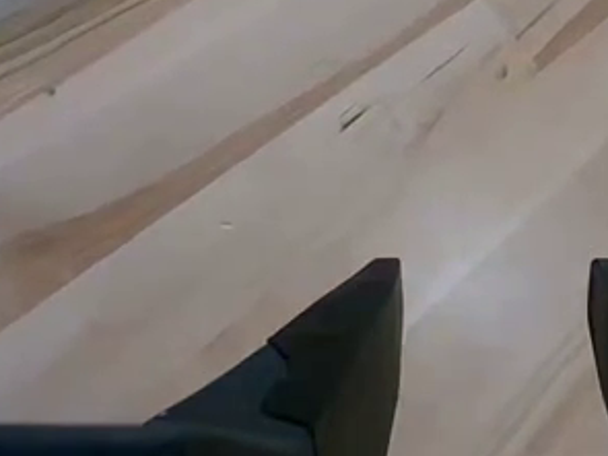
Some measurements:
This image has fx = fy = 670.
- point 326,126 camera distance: 262 millimetres
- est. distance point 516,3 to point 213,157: 152 millimetres
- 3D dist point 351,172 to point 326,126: 20 millimetres
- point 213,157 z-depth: 253 millimetres
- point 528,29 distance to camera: 285 millimetres
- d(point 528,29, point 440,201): 94 millimetres
